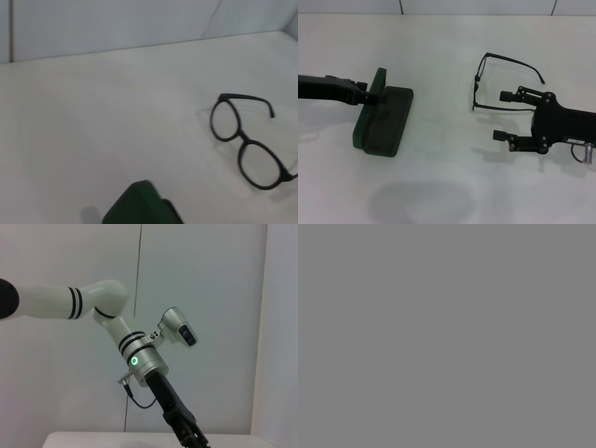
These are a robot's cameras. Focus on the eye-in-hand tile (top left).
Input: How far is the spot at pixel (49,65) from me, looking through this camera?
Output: 16.0 inches
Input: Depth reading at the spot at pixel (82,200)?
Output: 11.1 inches
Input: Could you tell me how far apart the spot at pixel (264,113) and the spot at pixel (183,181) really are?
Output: 9.6 inches
